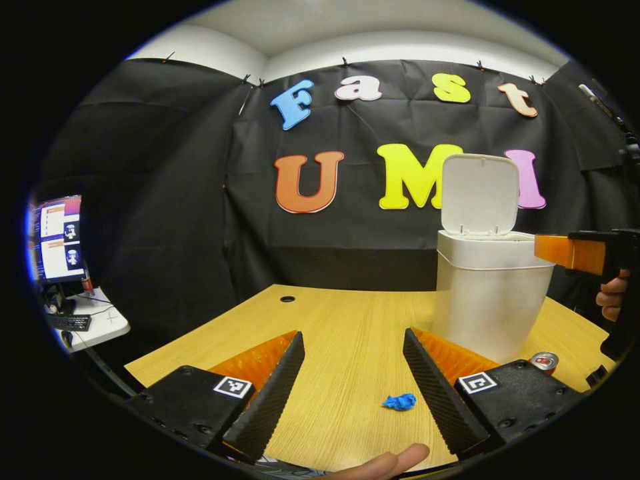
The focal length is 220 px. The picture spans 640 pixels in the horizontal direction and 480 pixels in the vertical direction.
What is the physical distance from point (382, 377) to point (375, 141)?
0.837m

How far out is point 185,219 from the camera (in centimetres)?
71.8

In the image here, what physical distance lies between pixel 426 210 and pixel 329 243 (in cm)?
37.7

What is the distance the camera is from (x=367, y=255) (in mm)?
719

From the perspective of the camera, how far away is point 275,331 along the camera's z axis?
0.448 meters

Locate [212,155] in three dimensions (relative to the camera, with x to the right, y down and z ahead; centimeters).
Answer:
(-49.2, -42.0, 79.1)

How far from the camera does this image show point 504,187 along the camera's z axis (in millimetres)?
311

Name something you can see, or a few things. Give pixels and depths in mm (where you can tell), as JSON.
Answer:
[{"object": "monitor", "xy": [57, 237]}, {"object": "wooden table", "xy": [344, 333], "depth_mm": 434}]

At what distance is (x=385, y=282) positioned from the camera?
714 millimetres

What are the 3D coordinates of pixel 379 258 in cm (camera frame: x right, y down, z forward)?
(20.4, 7.2, 70.7)

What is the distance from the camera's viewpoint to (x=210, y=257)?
81.9 centimetres

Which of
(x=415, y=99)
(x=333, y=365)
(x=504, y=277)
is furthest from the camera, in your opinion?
(x=415, y=99)

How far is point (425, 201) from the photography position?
685mm

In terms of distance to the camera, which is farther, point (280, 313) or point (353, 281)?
point (353, 281)

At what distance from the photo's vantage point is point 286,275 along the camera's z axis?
834 mm

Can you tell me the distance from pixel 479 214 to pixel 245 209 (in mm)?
812

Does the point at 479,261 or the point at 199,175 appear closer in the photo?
the point at 479,261

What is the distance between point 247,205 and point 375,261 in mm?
571
